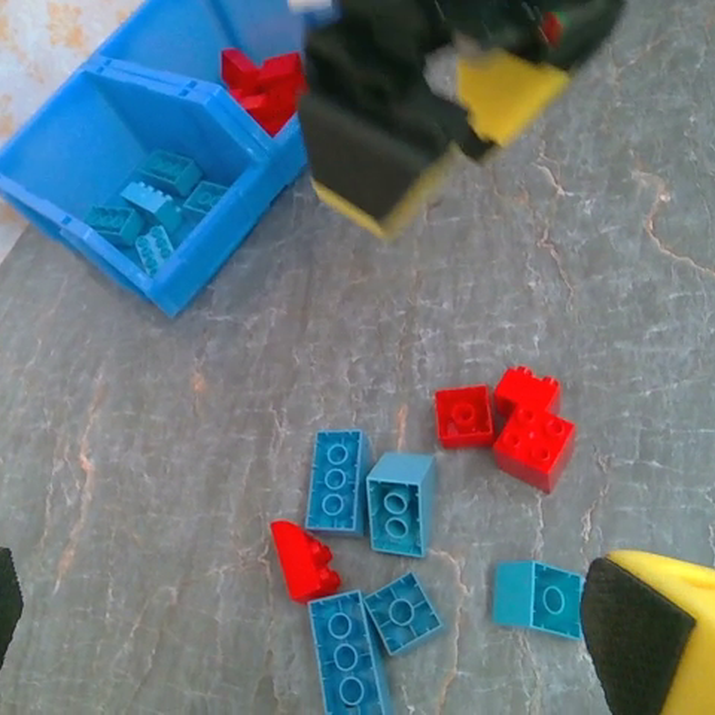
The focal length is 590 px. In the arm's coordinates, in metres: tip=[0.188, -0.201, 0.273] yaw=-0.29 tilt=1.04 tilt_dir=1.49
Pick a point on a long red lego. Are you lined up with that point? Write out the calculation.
Long red lego: pixel (306, 557)
Spot straight below the gripper: (479, 670)
Error right in the image ≈ -0.085 m
Error up in the image ≈ 0.058 m
Image right, in the arm's axes = (cos(yaw), sin(yaw)) = (cos(-0.29), sin(-0.29)) = (0.958, -0.286)
Image up, in the arm's axes = (-sin(yaw), cos(yaw)) = (0.286, 0.958)
Move = error right × image right + error up × image up = -0.085 × (0.958, -0.286) + 0.058 × (0.286, 0.958) = (-0.065, 0.080) m
Goal = tip + move = (0.188, -0.201) + (-0.065, 0.080) = (0.123, -0.121) m
Length of the move = √((-0.065)² + 0.080²) = 0.103 m
Lined up (within 0.02 m)? 0.103 ≥ 0.02, so no
